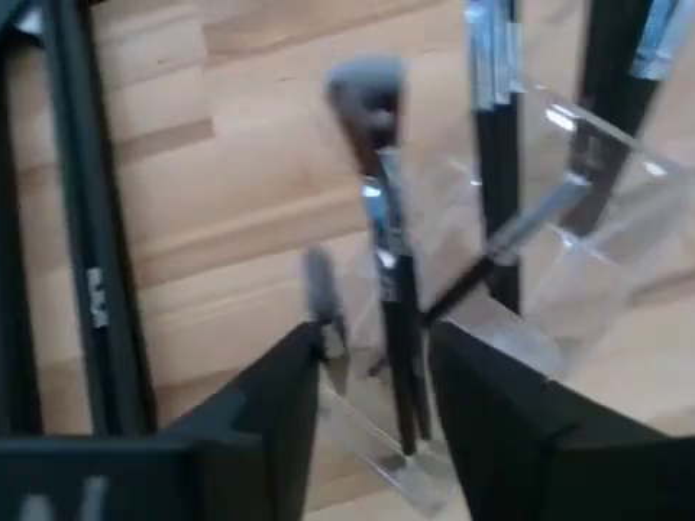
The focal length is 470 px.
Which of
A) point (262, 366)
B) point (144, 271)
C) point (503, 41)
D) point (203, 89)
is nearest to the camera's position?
point (262, 366)

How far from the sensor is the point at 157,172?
241 millimetres

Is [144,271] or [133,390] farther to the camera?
[144,271]

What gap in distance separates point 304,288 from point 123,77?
0.159m

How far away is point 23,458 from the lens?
0.033 m

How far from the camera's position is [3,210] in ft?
0.753

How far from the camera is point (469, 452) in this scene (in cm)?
8.3

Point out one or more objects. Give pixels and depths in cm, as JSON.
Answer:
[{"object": "black frame rail", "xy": [0, 233], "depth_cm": 22.4}]

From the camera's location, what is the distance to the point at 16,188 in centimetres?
24.3

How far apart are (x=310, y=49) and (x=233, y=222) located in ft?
0.339

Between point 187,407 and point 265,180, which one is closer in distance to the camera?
point 187,407

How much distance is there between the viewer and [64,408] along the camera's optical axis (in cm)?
21.3

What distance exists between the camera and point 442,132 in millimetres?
236

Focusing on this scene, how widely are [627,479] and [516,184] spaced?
0.125 metres

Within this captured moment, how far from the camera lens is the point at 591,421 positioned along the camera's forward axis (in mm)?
63

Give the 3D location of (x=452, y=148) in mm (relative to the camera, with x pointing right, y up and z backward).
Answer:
(52, 55, -234)

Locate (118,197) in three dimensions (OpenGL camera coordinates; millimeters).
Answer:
(-118, 32, -236)

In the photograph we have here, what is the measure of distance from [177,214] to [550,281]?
0.182 m
